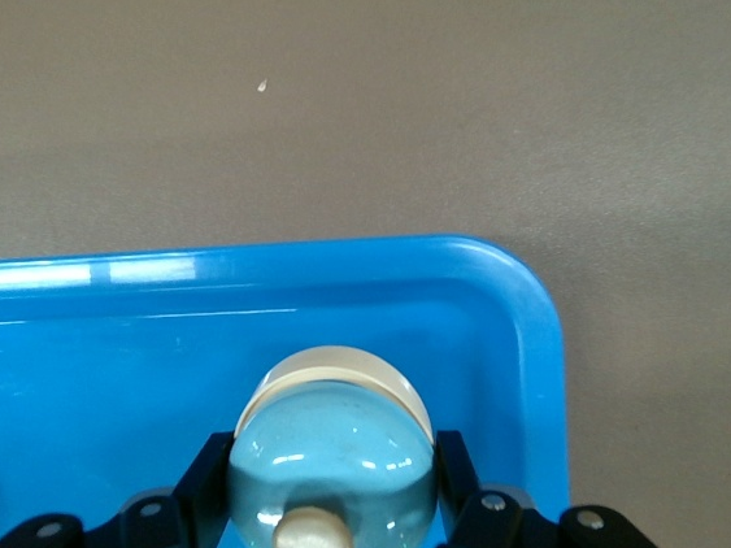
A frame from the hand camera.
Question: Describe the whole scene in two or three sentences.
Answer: A shiny blue tray sits on a plain brownish-grey surface. At the bottom, two black gripper fingers are on either side of a rounded light blue object with a cream rim and a cream knob. A tiny pale speck lies on the surface near the top.

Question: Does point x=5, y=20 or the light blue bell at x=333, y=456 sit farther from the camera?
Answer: Point x=5, y=20.

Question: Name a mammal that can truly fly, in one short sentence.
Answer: A bat is a mammal that can truly fly.

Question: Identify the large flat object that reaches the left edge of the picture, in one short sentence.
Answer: It is a shiny blue tray with a raised rim and rounded corner.

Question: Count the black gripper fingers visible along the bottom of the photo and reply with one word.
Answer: Two

